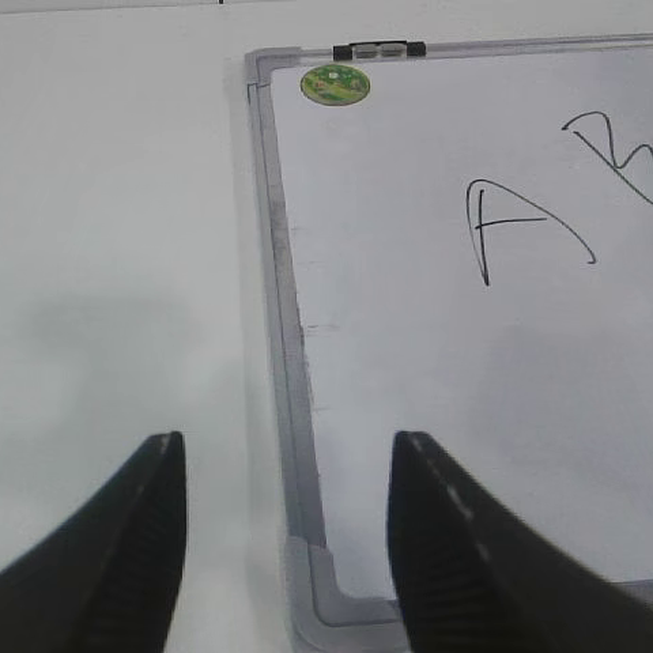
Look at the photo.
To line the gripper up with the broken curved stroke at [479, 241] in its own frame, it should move 12.6 centimeters to the right and 4.1 centimeters down.
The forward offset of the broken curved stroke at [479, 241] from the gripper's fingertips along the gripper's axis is 31.6 centimeters.
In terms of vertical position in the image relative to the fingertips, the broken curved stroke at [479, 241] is further up.
